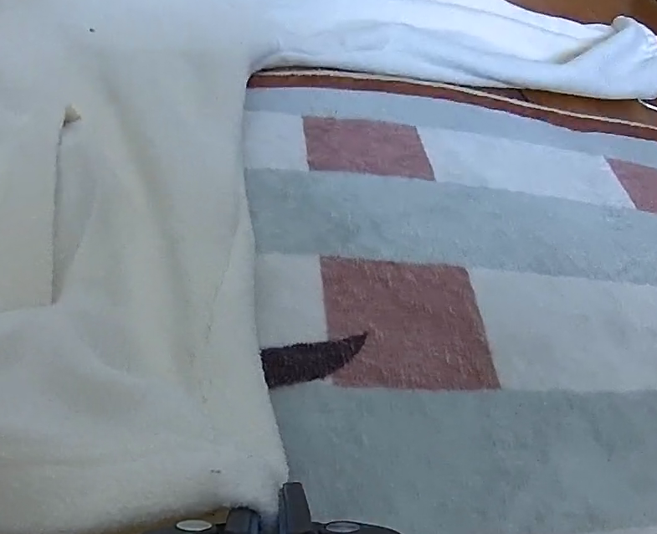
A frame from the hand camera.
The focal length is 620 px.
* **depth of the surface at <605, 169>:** 14.0 in
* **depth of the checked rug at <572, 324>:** 9.9 in
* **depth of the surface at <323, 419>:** 7.8 in
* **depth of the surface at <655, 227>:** 12.6 in
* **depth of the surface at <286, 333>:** 8.7 in
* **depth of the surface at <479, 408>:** 8.3 in
